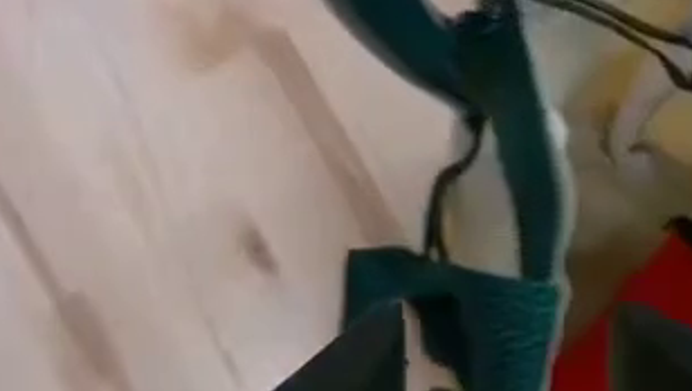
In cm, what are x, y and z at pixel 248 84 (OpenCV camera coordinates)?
(-3.4, -4.0, 27.5)

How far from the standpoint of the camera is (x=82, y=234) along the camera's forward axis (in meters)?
0.276

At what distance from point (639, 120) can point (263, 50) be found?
138mm

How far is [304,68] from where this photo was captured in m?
0.272

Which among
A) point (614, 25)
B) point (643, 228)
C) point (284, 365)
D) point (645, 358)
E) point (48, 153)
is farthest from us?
point (48, 153)

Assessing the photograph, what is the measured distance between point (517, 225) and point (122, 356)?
7.45 inches

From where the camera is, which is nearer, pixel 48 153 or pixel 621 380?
pixel 621 380

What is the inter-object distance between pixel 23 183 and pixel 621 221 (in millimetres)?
212

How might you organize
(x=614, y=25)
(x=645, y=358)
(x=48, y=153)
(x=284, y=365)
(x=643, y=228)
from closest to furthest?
1. (x=645, y=358)
2. (x=614, y=25)
3. (x=643, y=228)
4. (x=284, y=365)
5. (x=48, y=153)

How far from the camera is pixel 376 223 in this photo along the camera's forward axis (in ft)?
0.856

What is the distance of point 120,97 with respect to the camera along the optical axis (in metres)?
0.281

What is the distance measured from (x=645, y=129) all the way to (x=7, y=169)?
8.75 inches

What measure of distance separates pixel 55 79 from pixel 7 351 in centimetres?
9.9

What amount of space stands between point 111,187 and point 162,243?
0.092 feet

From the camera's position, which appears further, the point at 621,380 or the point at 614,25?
the point at 614,25

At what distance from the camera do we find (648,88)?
0.186 metres

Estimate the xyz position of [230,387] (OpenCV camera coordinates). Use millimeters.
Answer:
(-39, 67, 261)

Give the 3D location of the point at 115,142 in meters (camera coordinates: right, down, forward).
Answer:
(-0.081, -0.019, 0.279)

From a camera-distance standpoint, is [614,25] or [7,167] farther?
[7,167]

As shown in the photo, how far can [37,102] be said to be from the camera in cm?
28.5

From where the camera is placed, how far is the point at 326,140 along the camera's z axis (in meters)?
0.268

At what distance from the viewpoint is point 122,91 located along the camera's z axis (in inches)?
11.06

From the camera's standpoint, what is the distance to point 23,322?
0.902 feet
